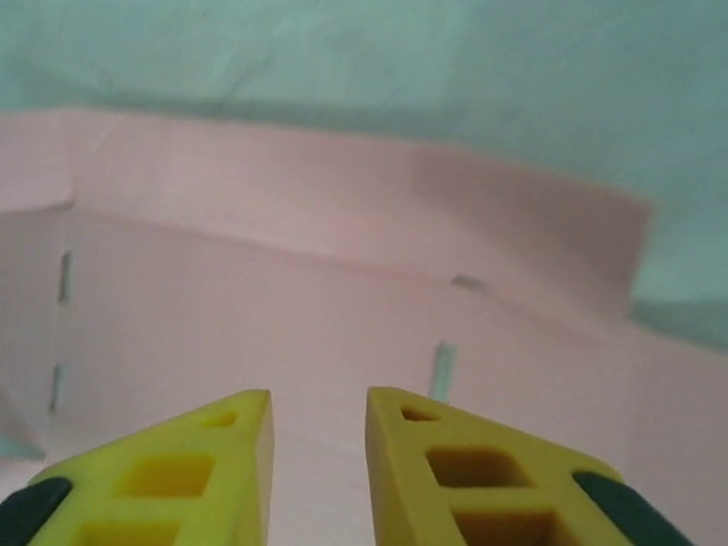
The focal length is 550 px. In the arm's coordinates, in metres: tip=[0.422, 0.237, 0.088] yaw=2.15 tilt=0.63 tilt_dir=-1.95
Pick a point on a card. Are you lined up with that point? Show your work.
Card: at (259, 280)
Spot straight below the gripper: (412, 341)
Gap right in the image ≈ -0.050 m
Gap up in the image ≈ 0.016 m
Image right, in the arm's axes = (cos(yaw), sin(yaw)) = (cos(2.15), sin(2.15)) = (-0.547, 0.837)
Image up, in the arm's axes = (-sin(yaw), cos(yaw)) = (-0.837, -0.547)
Move = gap right * image right + gap up * image up = -0.050 * (-0.547, 0.837) + 0.016 * (-0.837, -0.547) = (0.014, -0.051) m
Goal = tip + move = (0.422, 0.237) + (0.014, -0.051) = (0.436, 0.186) m
Length of the move = sqrt(0.014^2 + (-0.051)^2) = 0.053 m
Lined up (within 0.02 m)? 0.053 >= 0.02, so no
